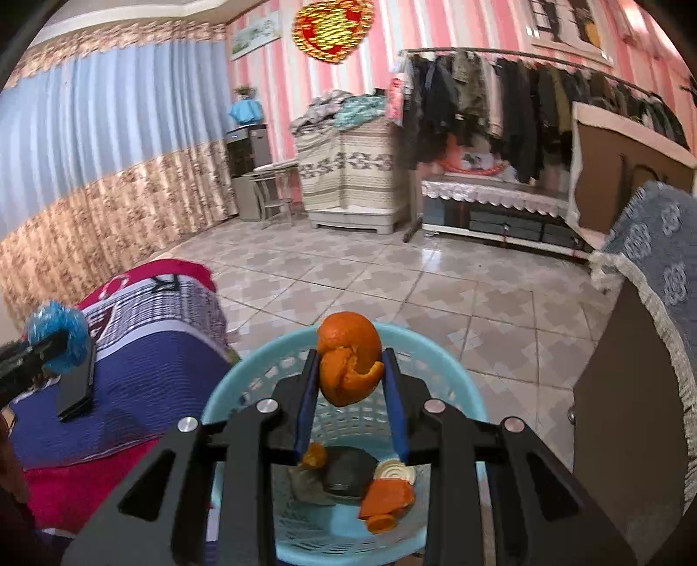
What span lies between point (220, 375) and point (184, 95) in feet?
9.860

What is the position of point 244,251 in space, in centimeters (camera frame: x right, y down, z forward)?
(-80.1, -26.0, 192.9)

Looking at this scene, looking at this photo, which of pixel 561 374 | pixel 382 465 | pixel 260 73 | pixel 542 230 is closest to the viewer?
pixel 382 465

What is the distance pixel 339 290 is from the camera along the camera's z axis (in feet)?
4.368

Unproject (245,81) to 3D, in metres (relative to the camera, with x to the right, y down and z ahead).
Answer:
(-1.176, -2.299, 2.189)

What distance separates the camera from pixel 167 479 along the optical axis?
4.2cm

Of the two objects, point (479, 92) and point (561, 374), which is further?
point (479, 92)

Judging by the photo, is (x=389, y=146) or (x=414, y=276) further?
(x=389, y=146)

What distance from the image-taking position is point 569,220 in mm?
1091

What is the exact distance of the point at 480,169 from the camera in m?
1.698

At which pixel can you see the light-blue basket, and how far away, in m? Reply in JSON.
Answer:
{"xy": [472, 399], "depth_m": 0.196}

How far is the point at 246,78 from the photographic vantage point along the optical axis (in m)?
2.155

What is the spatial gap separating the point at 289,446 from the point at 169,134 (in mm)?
2978

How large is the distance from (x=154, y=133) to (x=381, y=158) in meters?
2.183

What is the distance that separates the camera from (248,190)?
8.325ft

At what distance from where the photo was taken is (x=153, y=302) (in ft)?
1.162

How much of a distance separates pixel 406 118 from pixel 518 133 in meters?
0.671

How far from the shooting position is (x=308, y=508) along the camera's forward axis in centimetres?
28.7
